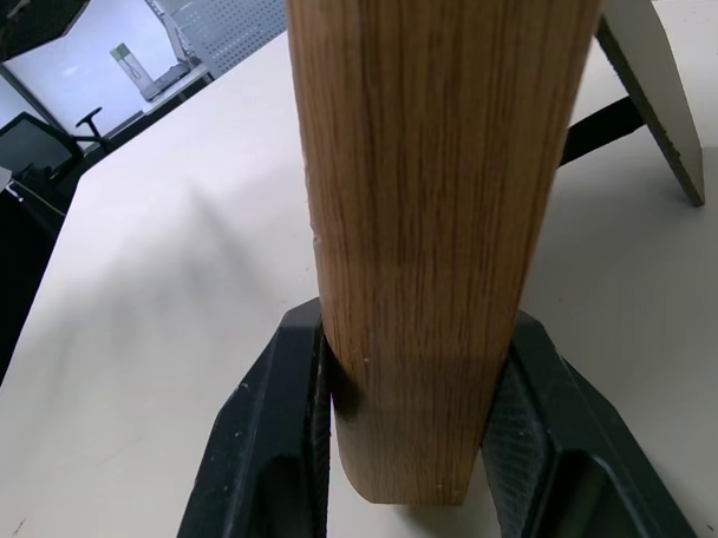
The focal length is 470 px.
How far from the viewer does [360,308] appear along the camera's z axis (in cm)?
6.4

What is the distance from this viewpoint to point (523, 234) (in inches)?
2.28

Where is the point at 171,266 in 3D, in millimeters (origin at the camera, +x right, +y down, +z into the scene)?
(-106, -2, 261)

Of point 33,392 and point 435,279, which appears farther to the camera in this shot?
point 33,392

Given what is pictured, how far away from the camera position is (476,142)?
5.3 cm

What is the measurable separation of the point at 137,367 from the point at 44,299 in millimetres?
181

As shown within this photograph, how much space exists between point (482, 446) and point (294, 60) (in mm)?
69

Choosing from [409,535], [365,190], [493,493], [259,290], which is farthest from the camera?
[259,290]

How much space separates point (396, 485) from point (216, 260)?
17.4cm

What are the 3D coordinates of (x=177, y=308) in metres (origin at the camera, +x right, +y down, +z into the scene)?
(-0.088, 0.019, 0.225)

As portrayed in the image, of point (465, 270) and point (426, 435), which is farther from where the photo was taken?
point (426, 435)

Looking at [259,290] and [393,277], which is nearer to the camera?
[393,277]

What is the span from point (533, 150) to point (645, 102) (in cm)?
6.3

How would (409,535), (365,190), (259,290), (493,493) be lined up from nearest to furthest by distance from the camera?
(365,190) < (493,493) < (409,535) < (259,290)

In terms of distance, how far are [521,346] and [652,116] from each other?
0.07m

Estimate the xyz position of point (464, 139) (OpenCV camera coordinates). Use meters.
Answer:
(0.012, -0.015, 0.053)

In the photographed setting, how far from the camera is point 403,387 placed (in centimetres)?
7.2

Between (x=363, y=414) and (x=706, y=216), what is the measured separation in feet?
0.35

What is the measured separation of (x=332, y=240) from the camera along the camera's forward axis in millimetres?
60

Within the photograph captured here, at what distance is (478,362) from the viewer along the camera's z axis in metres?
0.07

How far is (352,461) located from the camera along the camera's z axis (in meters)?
0.09

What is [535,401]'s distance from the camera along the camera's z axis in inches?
2.41

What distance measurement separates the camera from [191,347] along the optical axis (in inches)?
7.76
